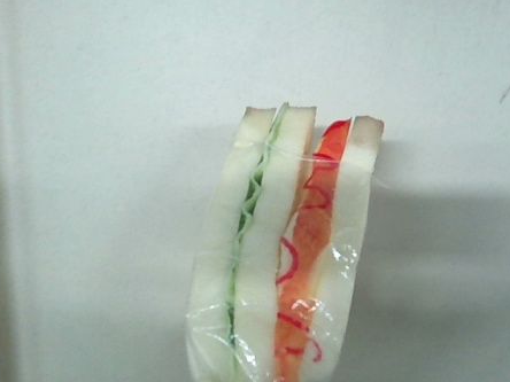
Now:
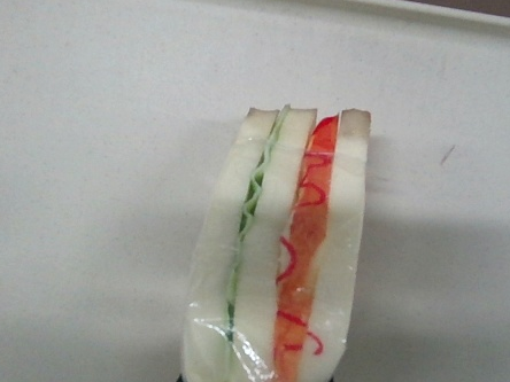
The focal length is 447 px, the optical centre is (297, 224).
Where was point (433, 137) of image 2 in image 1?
[491, 74]
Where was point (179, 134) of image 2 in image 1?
[238, 95]
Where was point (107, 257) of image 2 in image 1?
[178, 219]
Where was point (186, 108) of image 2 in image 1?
[242, 68]
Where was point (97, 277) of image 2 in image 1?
[170, 239]
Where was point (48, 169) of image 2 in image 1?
[118, 139]
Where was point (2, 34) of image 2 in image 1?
[66, 14]
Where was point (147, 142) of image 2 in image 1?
[207, 105]
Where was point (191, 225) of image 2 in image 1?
hidden
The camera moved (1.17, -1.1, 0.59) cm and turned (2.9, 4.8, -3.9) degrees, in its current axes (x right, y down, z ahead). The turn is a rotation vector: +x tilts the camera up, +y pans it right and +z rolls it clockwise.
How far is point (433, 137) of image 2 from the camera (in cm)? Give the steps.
Same point in image 1: (491, 74)
Lens distortion: small
Corrected for the turn = (491, 74) rotated by (-2.9, -4.8, 3.9) degrees = (454, 115)
Disparity in y = 115 - 137 = -22 px
Pixels from centre = 115 - 224 = -109 px
Depth = (focal length * move down - pixels from centre * move ahead) / disparity = (447 * (-1.1) - (-109) * 0.59) / (-22) = (-491.7 - (-64.31)) / (-22) = -427.39 / (-22) = 19.4 cm
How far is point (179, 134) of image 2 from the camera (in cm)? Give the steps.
Same point in image 1: (238, 95)
Lens distortion: small
Corrected for the turn = (238, 95) rotated by (-2.9, -4.8, 3.9) degrees = (209, 113)
Disparity in x = 209 - 179 = 30 px
Pixels from centre = 209 - 297 = -88 px
Depth = (focal length * move right - pixels from centre * move ahead) / disparity = (447 * 1.17 - (-88) * 0.59) / 30 = (522.99 - (-51.92)) / 30 = 574.91 / 30 = 19.2 cm
